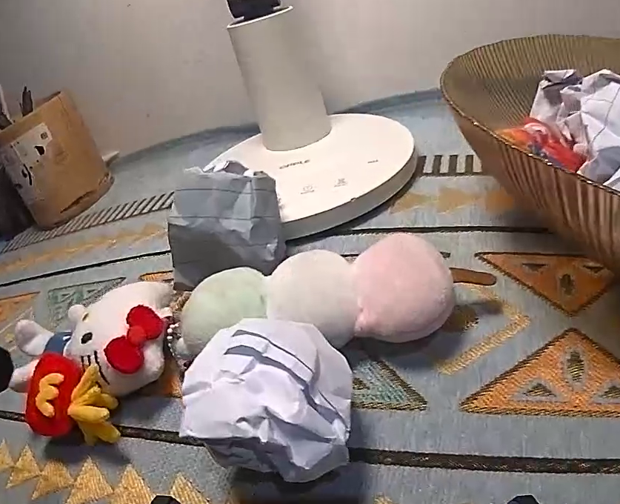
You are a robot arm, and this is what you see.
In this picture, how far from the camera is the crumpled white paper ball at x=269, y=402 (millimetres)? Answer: around 117 mm
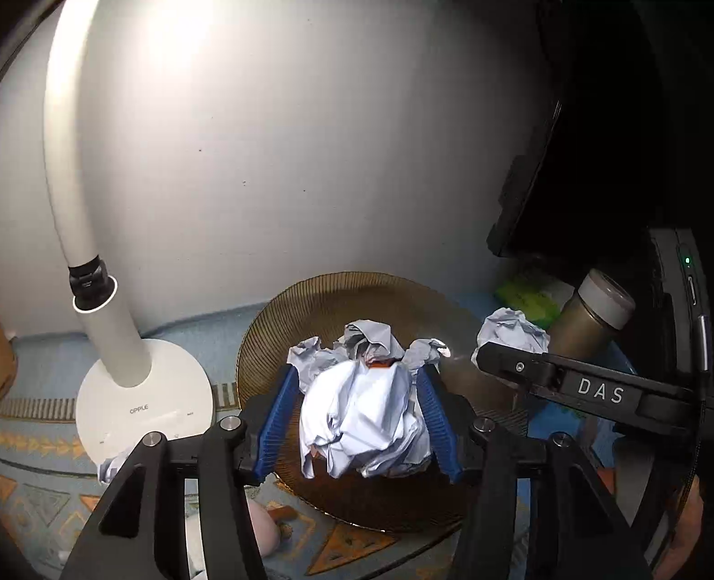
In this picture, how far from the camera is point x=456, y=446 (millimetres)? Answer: around 67 mm
